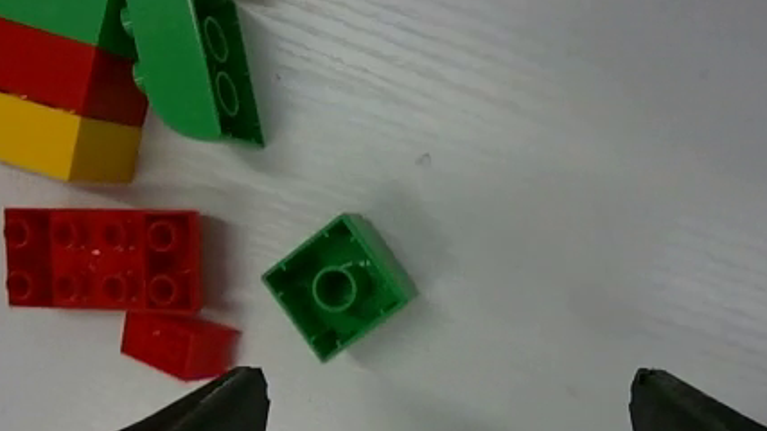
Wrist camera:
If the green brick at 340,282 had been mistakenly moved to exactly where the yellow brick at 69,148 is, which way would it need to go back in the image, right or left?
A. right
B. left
A
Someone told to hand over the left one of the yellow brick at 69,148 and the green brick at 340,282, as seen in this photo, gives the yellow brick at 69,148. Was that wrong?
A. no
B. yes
A
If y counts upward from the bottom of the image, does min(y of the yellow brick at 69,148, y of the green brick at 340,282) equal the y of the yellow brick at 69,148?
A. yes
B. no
B
